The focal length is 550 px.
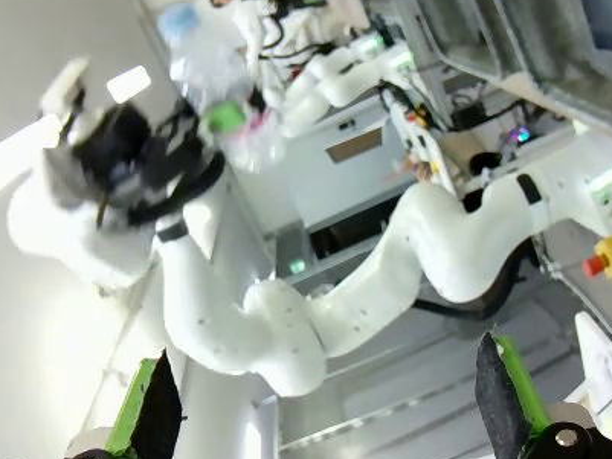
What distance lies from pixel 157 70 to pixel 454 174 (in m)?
3.692

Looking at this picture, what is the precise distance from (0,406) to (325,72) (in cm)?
184.3

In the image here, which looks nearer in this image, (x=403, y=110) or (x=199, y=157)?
(x=199, y=157)

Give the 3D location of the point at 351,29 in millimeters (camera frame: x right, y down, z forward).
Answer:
(227, -989, 2643)

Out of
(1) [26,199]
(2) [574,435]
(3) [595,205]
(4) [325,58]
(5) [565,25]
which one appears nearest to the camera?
(2) [574,435]

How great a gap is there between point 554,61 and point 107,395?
2312 mm

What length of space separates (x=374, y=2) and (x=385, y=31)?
0.136 metres

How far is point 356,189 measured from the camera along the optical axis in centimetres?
485.7

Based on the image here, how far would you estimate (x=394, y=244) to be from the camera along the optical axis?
0.872 m

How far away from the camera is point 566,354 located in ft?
11.471

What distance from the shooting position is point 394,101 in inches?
99.24

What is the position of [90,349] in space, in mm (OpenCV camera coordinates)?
(-985, 557, 2397)

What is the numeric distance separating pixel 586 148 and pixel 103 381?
218.7cm

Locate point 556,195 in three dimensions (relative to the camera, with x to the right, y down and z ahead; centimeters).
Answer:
(40.8, -5.3, 84.9)

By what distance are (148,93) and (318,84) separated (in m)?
2.887

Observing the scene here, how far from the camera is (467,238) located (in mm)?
816

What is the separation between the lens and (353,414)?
3.664 m

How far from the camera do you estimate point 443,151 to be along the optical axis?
94.38 inches

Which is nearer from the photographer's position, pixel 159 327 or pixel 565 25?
pixel 565 25

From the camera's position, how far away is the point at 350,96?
227.2 centimetres

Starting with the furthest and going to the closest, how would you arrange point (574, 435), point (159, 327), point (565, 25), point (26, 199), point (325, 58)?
point (159, 327) > point (325, 58) > point (26, 199) > point (565, 25) > point (574, 435)

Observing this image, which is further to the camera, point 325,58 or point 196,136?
point 325,58

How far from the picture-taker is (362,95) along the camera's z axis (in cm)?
233.7
